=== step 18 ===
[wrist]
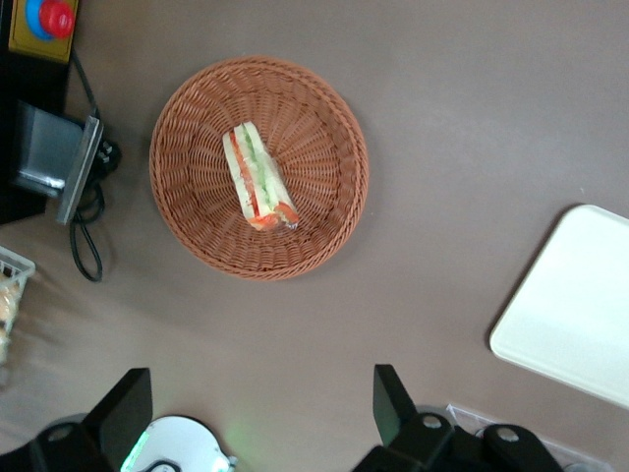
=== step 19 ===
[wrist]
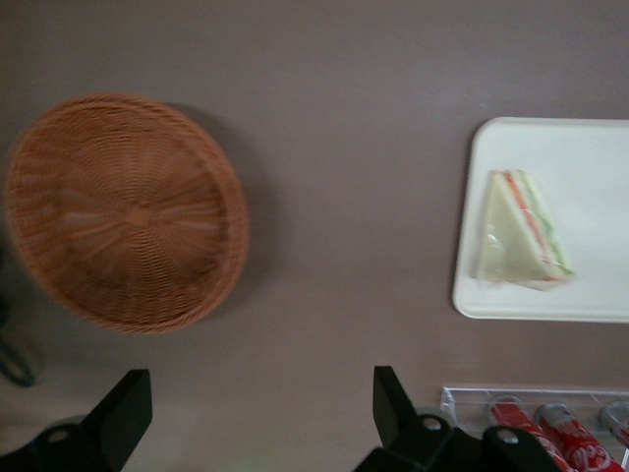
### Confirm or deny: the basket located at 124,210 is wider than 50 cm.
no

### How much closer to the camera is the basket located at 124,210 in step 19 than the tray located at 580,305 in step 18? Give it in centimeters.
8.4 cm

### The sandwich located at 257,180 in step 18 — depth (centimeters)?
45.7 cm

